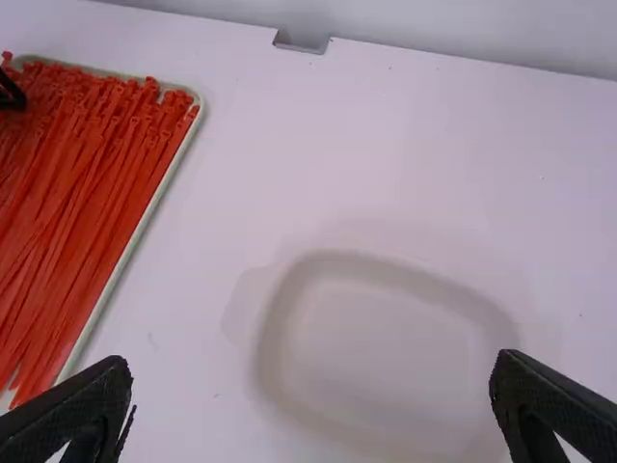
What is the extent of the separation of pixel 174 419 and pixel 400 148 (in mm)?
310

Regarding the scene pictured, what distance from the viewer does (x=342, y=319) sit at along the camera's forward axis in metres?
0.310

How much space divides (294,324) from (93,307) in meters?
0.172

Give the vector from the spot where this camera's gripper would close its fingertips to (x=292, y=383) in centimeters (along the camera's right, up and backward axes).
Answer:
(-1.4, -8.0, -19.8)

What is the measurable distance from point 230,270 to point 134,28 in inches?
14.00

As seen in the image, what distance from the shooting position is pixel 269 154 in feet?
1.245

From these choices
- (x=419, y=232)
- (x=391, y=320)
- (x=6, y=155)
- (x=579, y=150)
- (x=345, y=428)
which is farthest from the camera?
(x=6, y=155)

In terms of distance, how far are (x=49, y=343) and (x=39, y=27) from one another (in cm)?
41.8

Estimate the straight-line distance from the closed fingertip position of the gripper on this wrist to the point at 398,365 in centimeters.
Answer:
21.9

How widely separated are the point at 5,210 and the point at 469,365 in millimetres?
442

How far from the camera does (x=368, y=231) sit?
1.112 ft

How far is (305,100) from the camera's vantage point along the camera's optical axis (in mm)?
405

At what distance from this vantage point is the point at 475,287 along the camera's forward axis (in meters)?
0.312

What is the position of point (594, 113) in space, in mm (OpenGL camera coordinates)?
(284, 122, -373)

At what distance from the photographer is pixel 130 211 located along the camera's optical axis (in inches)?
13.92

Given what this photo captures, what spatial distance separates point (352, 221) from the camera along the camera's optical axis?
0.344 m

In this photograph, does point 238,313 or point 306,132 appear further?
point 306,132

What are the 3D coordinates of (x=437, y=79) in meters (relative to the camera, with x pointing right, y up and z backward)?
(0.137, 0.168, -0.404)

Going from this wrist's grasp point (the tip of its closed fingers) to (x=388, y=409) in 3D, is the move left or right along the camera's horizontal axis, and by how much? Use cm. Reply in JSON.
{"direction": "right", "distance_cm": 5.8}

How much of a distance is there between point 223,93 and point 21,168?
220 millimetres

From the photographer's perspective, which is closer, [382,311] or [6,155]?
[382,311]

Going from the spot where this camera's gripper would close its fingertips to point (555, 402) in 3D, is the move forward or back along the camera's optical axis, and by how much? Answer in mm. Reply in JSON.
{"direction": "back", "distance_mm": 24}

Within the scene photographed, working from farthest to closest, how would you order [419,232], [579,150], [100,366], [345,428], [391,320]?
1. [579,150]
2. [419,232]
3. [391,320]
4. [345,428]
5. [100,366]

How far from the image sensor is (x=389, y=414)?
0.914ft

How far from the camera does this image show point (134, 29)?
1.542 ft

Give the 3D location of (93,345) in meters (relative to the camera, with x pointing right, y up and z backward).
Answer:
(-0.182, -0.092, -0.315)

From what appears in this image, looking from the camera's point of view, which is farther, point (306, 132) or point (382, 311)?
point (306, 132)
